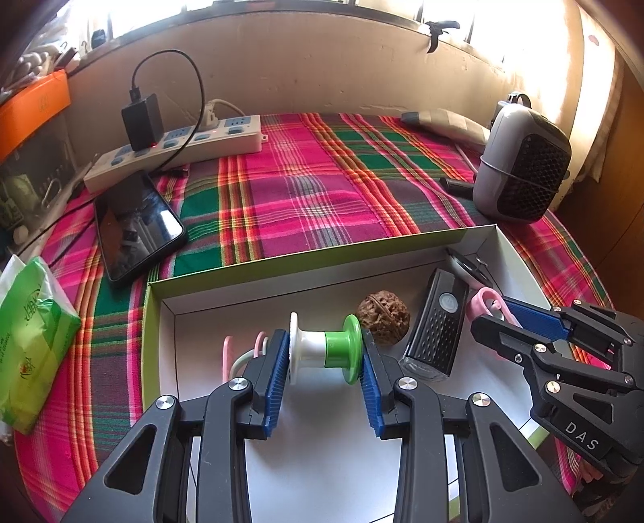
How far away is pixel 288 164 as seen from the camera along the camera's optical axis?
24.3 centimetres

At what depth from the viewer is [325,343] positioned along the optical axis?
0.10 metres

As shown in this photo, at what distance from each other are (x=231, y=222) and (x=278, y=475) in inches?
6.84

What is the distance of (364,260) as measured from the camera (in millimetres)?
144

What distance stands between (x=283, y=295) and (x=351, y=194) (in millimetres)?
120

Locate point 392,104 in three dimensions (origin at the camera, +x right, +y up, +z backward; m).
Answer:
(0.142, 0.340, -0.401)

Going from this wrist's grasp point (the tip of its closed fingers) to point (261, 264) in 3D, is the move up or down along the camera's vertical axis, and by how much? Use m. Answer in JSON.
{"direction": "up", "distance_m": 0.039}

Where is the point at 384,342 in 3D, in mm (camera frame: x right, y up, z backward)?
(34, -37, -127)

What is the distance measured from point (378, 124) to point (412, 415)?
419 mm

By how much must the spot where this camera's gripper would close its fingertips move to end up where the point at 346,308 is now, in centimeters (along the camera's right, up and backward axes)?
(1.5, 1.4, -1.6)

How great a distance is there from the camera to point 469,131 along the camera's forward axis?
12.20 inches

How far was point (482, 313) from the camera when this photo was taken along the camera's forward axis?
0.12 meters

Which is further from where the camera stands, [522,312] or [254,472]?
[522,312]

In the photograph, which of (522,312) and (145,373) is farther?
(522,312)

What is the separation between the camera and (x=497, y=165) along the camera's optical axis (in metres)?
0.17

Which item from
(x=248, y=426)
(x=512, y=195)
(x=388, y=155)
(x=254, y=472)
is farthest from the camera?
(x=388, y=155)

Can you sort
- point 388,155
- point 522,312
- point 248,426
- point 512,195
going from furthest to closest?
point 388,155
point 512,195
point 522,312
point 248,426

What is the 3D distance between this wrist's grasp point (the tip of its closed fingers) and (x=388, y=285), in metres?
0.06

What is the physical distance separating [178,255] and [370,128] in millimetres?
331

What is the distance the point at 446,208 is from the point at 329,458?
23.4 cm

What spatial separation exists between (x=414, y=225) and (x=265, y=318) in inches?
5.70

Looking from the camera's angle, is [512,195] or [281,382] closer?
[281,382]

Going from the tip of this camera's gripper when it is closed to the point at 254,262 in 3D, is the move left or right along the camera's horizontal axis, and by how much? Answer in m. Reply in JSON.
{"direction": "left", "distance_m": 0.033}

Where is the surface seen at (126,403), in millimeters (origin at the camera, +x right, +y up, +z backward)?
(-116, -77, -97)

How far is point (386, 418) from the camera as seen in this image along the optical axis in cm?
6.6

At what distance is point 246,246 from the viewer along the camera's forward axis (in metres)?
0.17

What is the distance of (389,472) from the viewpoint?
0.304 ft
